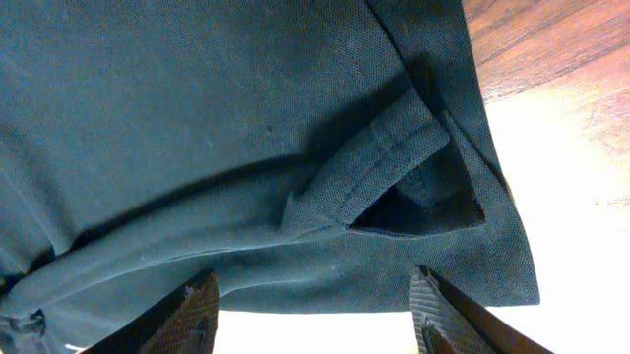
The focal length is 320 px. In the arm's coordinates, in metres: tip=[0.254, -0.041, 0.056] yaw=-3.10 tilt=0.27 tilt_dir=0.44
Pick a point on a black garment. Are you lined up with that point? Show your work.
Black garment: at (234, 142)
Where the gripper would land: (334, 223)
Gap right in the image ≈ -0.058 m
Gap up in the image ≈ 0.012 m
Image right, in the arm's axes = (cos(yaw), sin(yaw)) = (cos(-3.10), sin(-3.10)) = (-0.999, -0.042)
Image up, in the arm's axes = (-sin(yaw), cos(yaw)) = (0.042, -0.999)
Move = gap right · image right + gap up · image up = -0.058 · (-0.999, -0.042) + 0.012 · (0.042, -0.999) = (0.058, -0.010) m
Goal = tip + move = (0.254, -0.041) + (0.058, -0.010) = (0.312, -0.051) m
Length of the move = √(0.058² + (-0.010)²) = 0.059 m
Lined up (within 0.02 m)? 0.059 ≥ 0.02, so no
